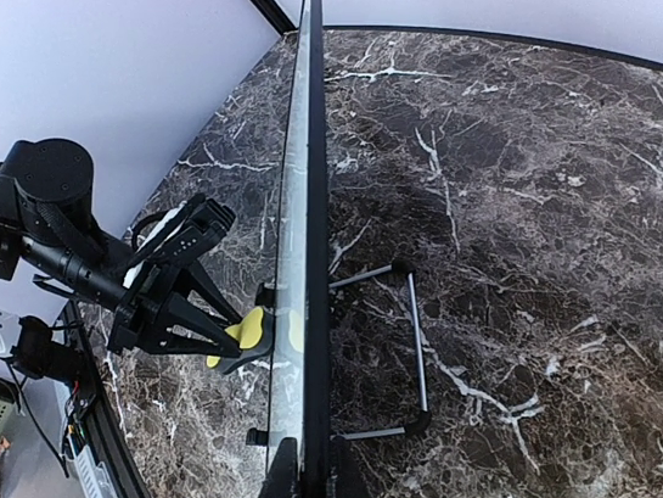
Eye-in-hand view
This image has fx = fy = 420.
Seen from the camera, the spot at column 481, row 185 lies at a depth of 38cm.
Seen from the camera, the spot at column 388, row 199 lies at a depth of 43cm.
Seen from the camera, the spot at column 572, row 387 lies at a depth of 26cm.
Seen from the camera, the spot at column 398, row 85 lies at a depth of 51cm.
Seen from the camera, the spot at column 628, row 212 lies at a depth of 28cm.
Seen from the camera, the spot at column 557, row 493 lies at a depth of 23cm.
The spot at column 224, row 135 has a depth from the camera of 69cm.
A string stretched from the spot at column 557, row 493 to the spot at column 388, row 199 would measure 31cm.
